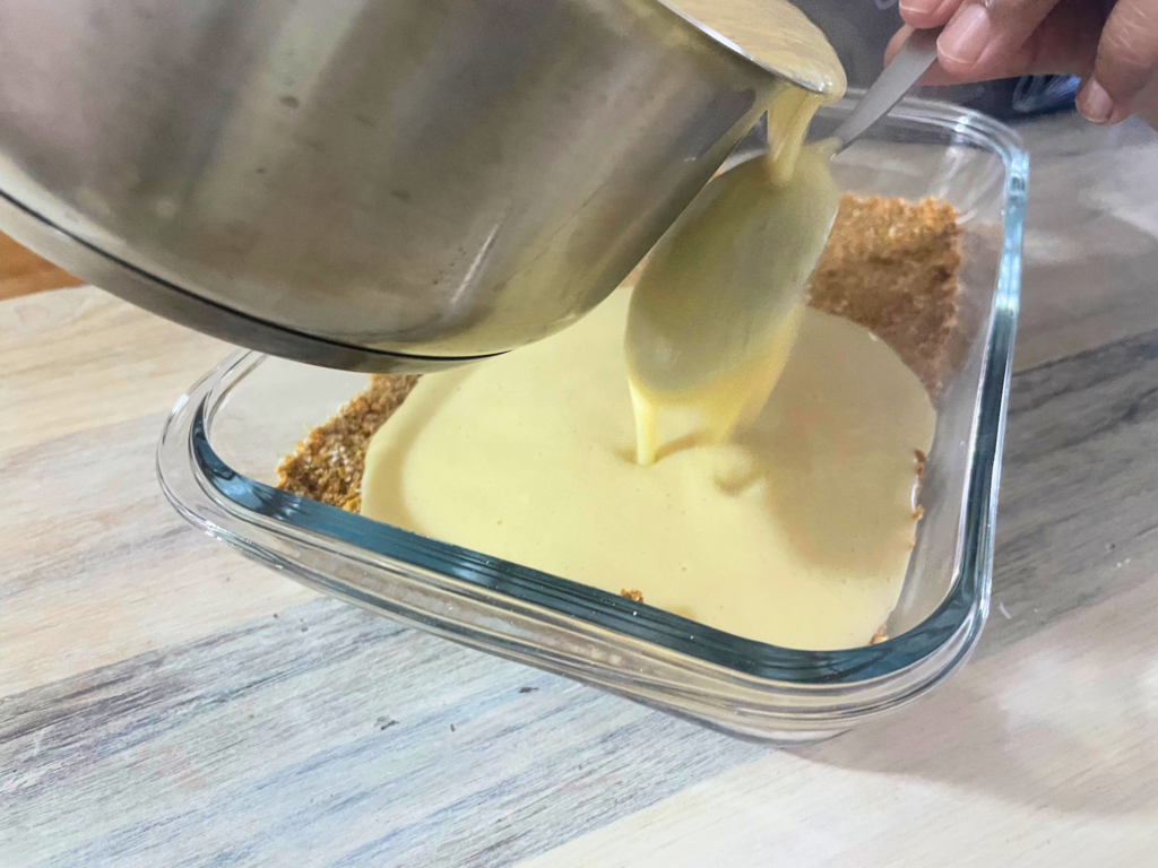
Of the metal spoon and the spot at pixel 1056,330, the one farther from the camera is the spot at pixel 1056,330.
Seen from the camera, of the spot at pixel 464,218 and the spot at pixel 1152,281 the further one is the spot at pixel 1152,281.
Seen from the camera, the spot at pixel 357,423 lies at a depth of 0.26m.
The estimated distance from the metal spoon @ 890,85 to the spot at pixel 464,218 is 0.16m.
